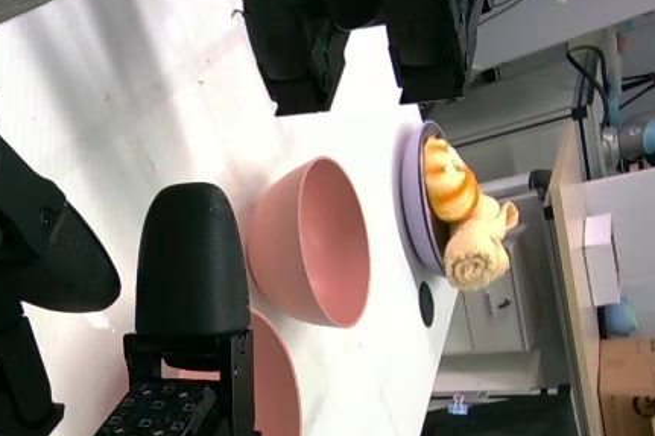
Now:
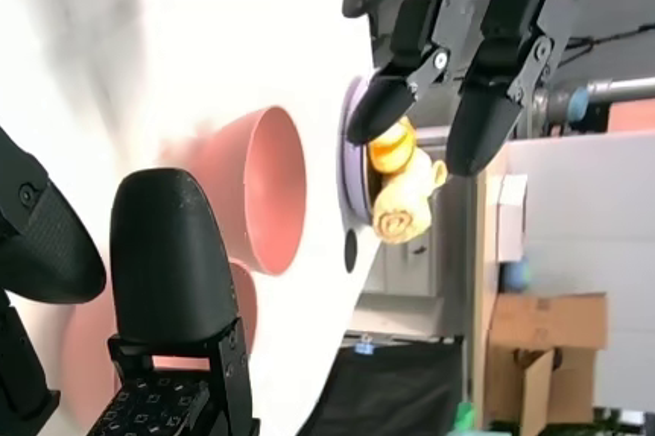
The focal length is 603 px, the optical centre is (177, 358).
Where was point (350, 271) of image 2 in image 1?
[428, 325]
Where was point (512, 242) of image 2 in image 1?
[607, 284]
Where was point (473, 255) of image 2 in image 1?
[565, 303]
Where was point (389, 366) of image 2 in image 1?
[490, 424]
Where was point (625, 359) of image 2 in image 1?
out of view
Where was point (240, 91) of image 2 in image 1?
[287, 155]
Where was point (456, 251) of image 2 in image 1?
[545, 300]
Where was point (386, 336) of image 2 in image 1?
[480, 394]
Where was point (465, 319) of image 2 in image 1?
[568, 371]
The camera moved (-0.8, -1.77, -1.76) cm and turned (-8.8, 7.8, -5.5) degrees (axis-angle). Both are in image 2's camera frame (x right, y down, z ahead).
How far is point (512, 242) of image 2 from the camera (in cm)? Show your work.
In image 1: (607, 284)
Lens distortion: too large to triangulate
Depth by eye ≈ 176.8 cm
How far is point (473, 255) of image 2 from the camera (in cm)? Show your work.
In image 1: (565, 303)
Lens distortion: too large to triangulate
Depth by eye ≈ 164.6 cm
